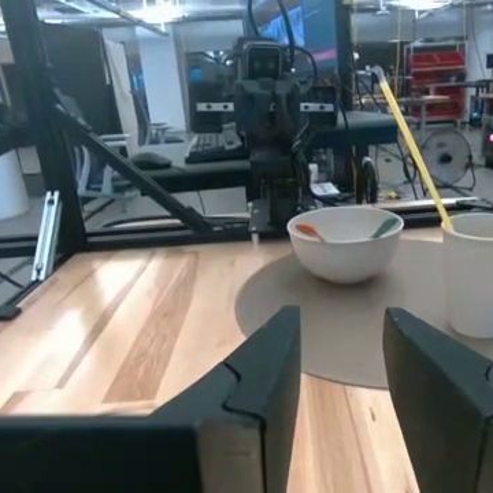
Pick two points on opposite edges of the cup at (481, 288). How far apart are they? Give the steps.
True size ≈ 12.6 cm
Edges: (475, 337), (491, 213)
Size in the image = √((491 − 475)² + (337 − 213)²) = 125 px
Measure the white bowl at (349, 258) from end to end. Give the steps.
True size ≈ 12.9 cm
Edges: (293, 247), (398, 242)
Size in the image = √((398 − 293)² + (247 − 242)²) = 105 px
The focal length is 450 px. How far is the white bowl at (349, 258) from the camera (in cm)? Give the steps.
Distance from the camera = focal length × true size ÷ size in the image = 450 × 12.9 ÷ 105 = 55.3 cm
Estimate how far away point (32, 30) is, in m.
0.629
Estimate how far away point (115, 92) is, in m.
3.438
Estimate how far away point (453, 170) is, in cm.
525.5
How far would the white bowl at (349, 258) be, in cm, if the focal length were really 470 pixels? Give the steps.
Distance from the camera = focal length × true size ÷ size in the image = 470 × 12.9 ÷ 105 = 57.7 cm
